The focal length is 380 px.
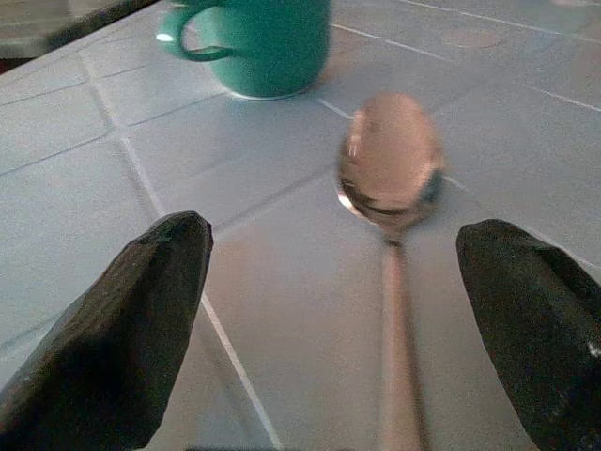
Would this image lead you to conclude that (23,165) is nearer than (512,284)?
No

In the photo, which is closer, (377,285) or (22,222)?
(377,285)

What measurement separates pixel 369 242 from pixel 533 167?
0.08m

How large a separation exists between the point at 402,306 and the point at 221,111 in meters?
0.15

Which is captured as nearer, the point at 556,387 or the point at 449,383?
the point at 556,387

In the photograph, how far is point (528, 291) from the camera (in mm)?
70

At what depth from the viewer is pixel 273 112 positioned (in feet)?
0.67

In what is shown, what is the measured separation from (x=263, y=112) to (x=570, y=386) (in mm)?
180

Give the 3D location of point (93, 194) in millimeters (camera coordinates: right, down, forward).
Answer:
(-88, -12, 162)

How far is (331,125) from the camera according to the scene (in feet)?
0.62

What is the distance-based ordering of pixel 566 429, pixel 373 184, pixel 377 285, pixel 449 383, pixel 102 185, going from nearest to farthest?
pixel 566 429
pixel 449 383
pixel 377 285
pixel 373 184
pixel 102 185

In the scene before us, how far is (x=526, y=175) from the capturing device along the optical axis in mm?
151

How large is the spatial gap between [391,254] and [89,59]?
1.002ft

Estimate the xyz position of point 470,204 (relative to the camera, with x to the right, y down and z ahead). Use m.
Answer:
(0.062, -0.006, 0.139)

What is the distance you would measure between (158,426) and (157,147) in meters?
0.14

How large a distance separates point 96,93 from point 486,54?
256 millimetres

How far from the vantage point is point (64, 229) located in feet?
0.47

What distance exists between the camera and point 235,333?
4.16 inches

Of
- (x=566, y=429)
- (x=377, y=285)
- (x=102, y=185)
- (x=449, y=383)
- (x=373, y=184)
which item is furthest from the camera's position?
(x=102, y=185)

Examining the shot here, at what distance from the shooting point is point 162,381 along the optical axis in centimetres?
7.3

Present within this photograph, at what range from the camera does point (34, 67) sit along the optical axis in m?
0.30

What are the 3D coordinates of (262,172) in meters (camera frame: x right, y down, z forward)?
(-0.016, -0.021, 0.165)

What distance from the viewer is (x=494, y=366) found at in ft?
0.27
